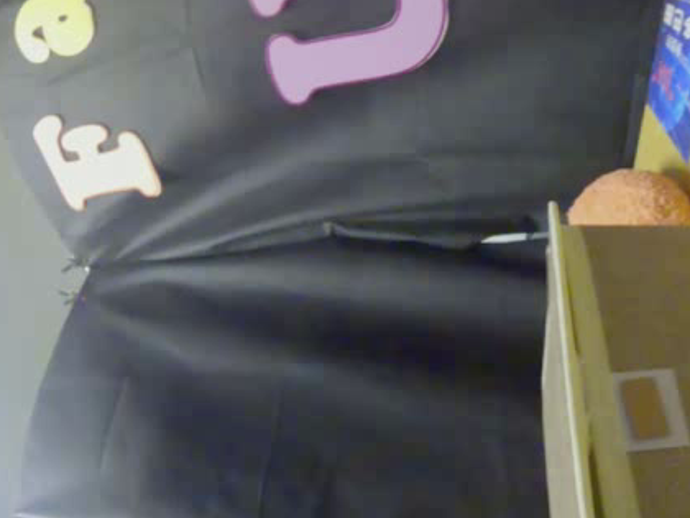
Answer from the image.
If I'm looking through this camera, how far away is the black cloth wall near (291,416)?
Answer: 0.842 meters
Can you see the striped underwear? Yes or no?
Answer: No
Find an orange ball. Give the pixel, then the depth in m.
Answer: (633,198), 0.476 meters
does the point at (490,296) exceed 0.73 meters in distance from the camera
Yes or no?
Answer: Yes
